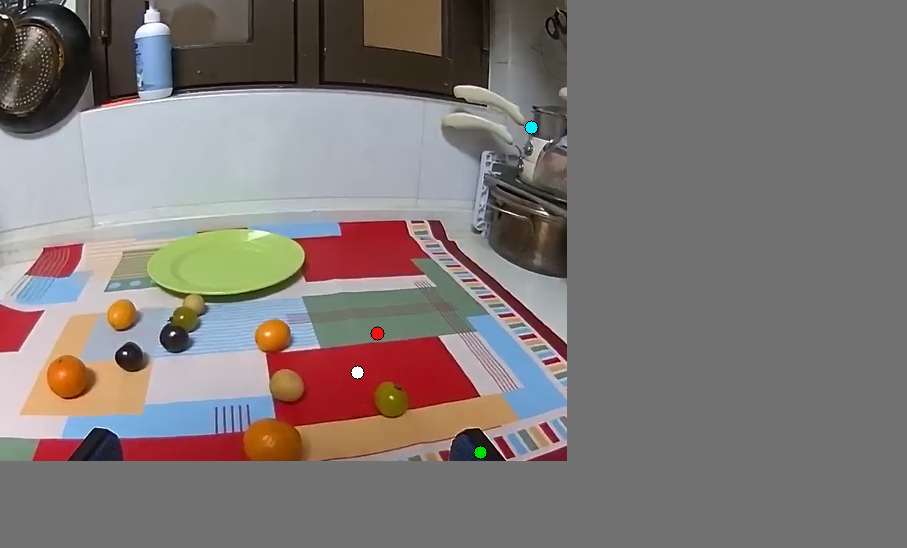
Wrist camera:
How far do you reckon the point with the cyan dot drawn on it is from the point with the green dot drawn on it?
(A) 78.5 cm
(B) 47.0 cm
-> A
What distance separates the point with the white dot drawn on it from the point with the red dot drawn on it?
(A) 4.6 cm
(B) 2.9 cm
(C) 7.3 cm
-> C
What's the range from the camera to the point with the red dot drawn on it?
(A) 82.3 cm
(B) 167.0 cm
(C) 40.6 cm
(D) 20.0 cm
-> C
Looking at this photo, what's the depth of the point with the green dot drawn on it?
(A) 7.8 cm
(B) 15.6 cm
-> A
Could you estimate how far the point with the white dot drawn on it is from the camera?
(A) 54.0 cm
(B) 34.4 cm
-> B
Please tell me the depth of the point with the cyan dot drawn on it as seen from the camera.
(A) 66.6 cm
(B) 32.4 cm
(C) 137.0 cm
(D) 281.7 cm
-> A
